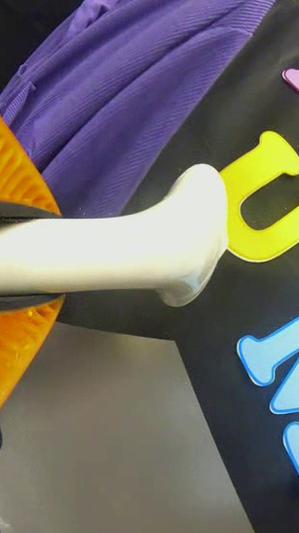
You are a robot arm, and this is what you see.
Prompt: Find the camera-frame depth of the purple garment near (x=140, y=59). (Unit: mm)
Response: The purple garment near (x=140, y=59) sits about 230 millimetres away.

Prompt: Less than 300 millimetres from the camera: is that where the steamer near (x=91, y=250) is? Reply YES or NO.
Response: YES

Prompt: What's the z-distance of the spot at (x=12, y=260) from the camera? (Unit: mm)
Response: Its depth is about 114 millimetres.

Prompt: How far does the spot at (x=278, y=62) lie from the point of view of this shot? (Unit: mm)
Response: Approximately 773 millimetres.

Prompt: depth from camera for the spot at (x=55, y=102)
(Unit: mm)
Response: Approximately 278 millimetres.

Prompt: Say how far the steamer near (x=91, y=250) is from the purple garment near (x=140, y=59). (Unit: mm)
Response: Roughly 194 millimetres.

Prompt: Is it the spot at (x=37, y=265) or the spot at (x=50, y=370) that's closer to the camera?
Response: The spot at (x=37, y=265) is closer.

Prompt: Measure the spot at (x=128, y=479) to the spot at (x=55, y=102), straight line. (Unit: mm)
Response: Best guess: 369 millimetres.

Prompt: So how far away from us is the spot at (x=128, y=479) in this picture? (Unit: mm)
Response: Roughly 252 millimetres from the viewpoint.

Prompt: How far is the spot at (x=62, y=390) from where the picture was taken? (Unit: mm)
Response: Depth: 263 millimetres.

